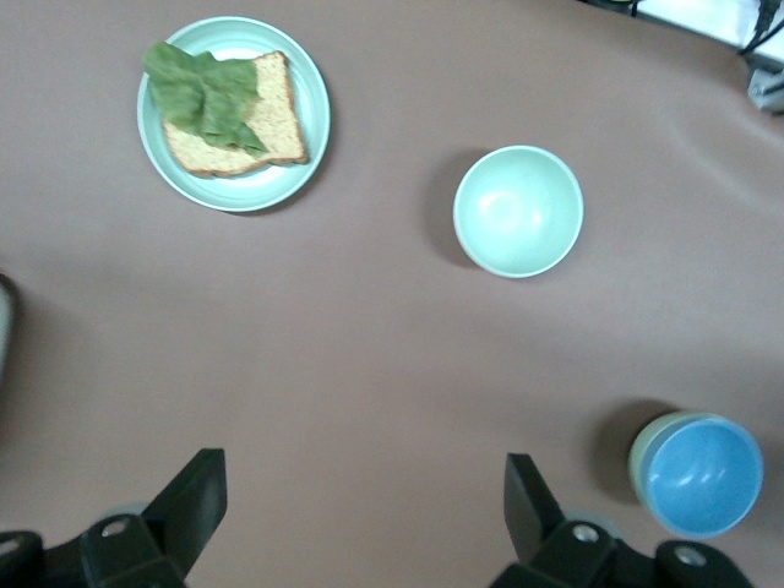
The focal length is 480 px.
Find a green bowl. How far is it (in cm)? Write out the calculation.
Location: (518, 201)
Opposite edges: (518, 146), (518, 277)
Size in pixels = 277 − 146 = 131 px
Real size ≈ 13.6 cm
Distance = focal length × real size ÷ size in pixels = 480 × 13.6 ÷ 131 = 49.8 cm
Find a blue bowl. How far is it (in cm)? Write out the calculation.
Location: (701, 466)
Opposite edges: (653, 513), (749, 435)
Size in pixels = √((749 − 653)² + (513 − 435)²) = 124 px
Real size ≈ 13.5 cm
Distance = focal length × real size ÷ size in pixels = 480 × 13.5 ÷ 124 = 52.3 cm
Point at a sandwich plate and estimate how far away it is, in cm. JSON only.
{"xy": [238, 37], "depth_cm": 50.3}
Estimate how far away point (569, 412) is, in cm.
57.3
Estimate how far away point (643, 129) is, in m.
0.54
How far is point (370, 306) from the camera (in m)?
0.55
